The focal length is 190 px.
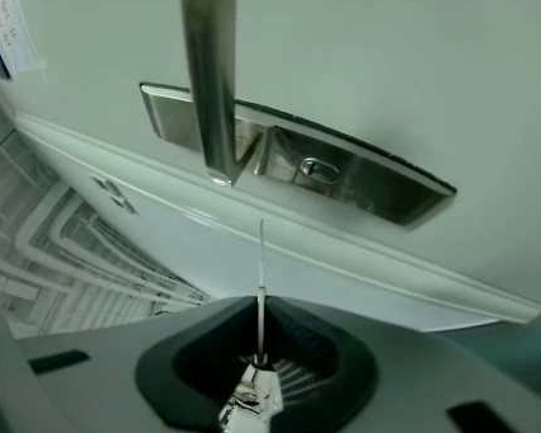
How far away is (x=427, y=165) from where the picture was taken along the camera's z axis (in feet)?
0.436

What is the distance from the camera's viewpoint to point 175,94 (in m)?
0.148

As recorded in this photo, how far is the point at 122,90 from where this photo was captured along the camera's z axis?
0.538ft

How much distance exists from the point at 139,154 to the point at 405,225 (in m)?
0.391

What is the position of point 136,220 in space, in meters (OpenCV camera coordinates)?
(-0.565, 0.022, 0.712)

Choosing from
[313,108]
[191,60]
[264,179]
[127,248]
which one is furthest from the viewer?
[127,248]

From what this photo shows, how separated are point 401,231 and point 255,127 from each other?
0.687ft

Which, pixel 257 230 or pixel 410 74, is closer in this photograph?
pixel 410 74

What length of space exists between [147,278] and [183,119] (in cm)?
278.9

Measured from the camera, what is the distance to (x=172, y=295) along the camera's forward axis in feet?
9.804

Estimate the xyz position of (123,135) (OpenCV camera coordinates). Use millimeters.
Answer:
(-227, -123, 237)

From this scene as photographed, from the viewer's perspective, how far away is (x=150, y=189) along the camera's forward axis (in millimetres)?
325

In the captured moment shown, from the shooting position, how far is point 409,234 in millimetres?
213

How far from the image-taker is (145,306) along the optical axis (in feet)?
9.078

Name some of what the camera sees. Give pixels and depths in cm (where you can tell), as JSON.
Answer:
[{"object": "handle", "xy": [211, 78], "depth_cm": 7.7}, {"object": "key", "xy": [262, 319]}, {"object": "lock plate", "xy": [363, 177], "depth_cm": 15.7}]

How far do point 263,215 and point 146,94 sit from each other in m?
0.213

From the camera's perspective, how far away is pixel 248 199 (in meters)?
0.271

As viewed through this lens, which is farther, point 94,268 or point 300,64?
point 94,268
